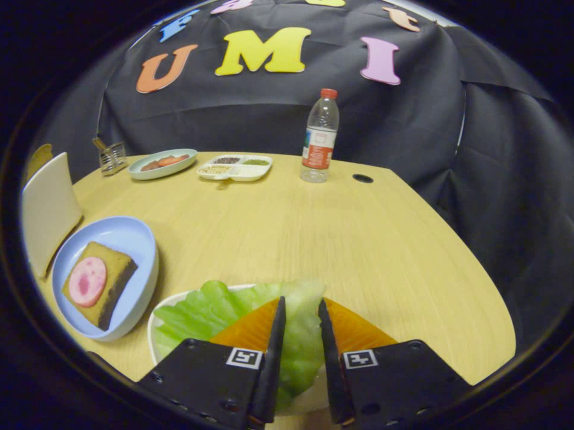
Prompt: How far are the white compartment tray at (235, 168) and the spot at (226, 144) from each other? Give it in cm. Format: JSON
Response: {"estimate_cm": 37.1}

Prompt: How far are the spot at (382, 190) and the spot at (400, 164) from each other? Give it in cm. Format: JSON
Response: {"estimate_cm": 42.8}

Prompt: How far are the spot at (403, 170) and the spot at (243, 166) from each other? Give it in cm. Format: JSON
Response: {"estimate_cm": 67.1}

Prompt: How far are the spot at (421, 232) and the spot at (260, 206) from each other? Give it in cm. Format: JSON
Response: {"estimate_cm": 28.4}

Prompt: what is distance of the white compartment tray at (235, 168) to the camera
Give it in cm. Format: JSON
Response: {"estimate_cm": 42.5}

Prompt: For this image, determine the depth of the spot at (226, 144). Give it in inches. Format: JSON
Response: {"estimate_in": 27.9}

